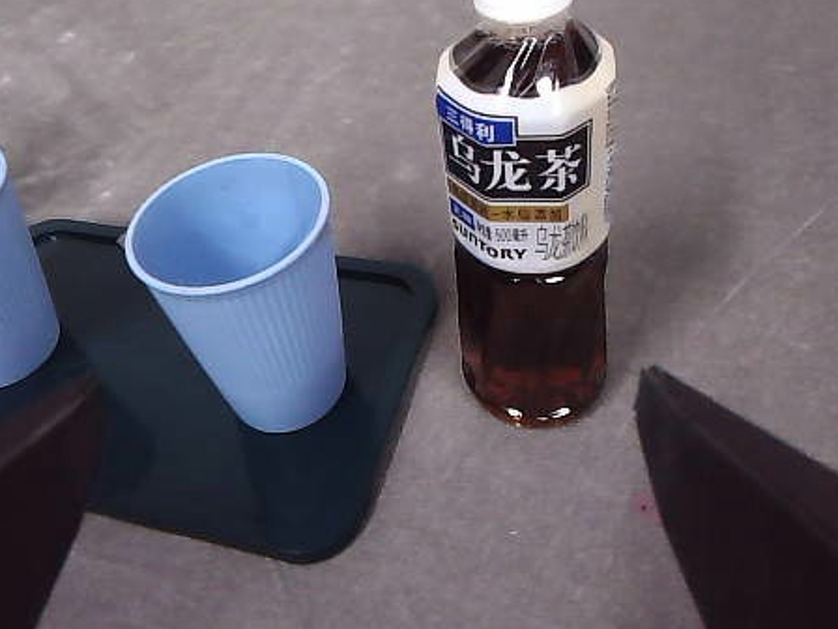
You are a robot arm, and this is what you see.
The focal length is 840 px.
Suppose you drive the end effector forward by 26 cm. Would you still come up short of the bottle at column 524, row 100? No
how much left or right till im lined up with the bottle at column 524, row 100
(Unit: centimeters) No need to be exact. Right by 5 cm
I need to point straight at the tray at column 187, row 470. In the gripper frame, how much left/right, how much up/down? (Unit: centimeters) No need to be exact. Left by 8 cm, down by 18 cm
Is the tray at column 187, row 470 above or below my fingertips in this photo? Below
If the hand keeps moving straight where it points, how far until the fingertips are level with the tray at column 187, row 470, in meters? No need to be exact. 0.20 m
